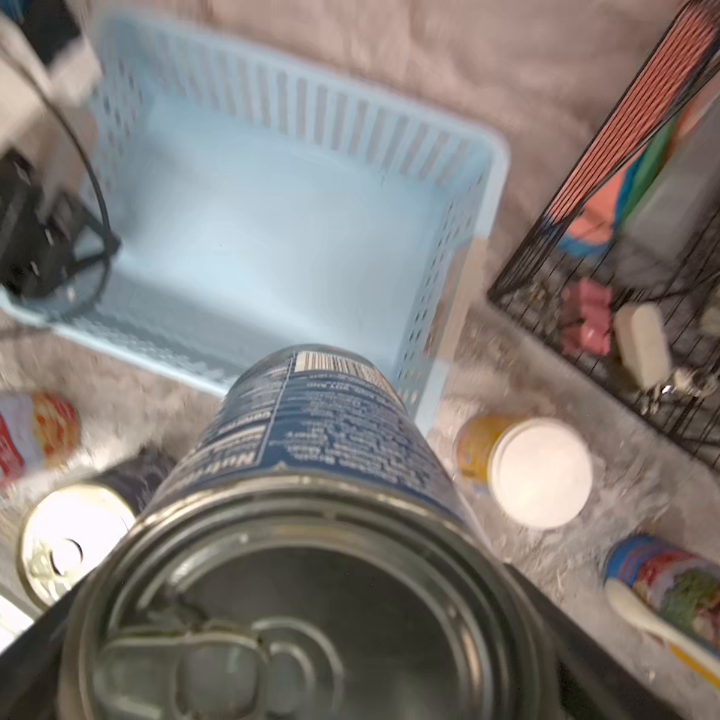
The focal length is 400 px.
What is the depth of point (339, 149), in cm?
34.8
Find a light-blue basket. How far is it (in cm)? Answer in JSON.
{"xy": [302, 198], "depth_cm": 35.1}
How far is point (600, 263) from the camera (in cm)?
33.0
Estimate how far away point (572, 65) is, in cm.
36.1
